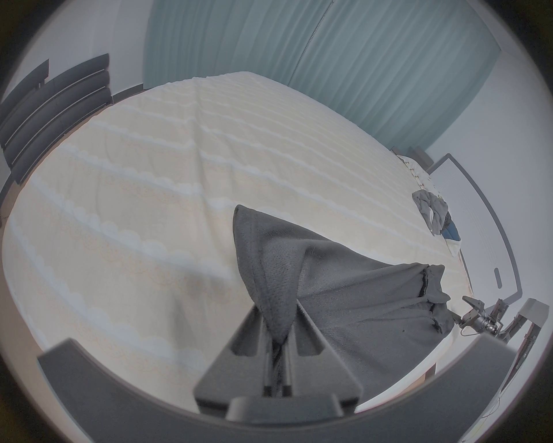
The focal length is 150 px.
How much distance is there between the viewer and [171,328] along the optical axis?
84 millimetres

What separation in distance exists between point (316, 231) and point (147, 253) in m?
0.19

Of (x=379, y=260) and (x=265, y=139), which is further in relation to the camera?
(x=265, y=139)

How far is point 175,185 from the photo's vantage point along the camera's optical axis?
0.15 metres

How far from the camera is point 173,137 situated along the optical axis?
0.18 meters

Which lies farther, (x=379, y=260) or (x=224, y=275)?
(x=379, y=260)

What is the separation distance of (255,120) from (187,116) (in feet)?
0.50

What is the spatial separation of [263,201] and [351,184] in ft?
0.80

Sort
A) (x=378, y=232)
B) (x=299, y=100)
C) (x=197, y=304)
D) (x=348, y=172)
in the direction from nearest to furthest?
(x=197, y=304) → (x=378, y=232) → (x=348, y=172) → (x=299, y=100)

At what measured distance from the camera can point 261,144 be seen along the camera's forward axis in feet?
0.85

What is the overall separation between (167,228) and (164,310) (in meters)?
0.07

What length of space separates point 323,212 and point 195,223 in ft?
0.58

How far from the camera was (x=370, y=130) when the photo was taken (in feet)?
4.03

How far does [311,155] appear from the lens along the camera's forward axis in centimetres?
31.6

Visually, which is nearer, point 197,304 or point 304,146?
point 197,304

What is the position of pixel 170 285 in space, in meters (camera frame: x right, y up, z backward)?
(-0.086, -0.052, -0.101)

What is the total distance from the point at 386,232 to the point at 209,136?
0.39 metres

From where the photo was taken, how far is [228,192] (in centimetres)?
17.5

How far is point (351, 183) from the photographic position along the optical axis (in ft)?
1.06

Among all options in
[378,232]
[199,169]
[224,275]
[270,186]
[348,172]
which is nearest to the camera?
[224,275]

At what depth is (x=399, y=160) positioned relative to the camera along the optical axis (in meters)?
1.07

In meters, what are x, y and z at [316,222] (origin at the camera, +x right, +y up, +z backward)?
(0.058, 0.000, -0.209)

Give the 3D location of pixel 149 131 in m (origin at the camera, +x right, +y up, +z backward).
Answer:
(-0.205, 0.148, -0.173)
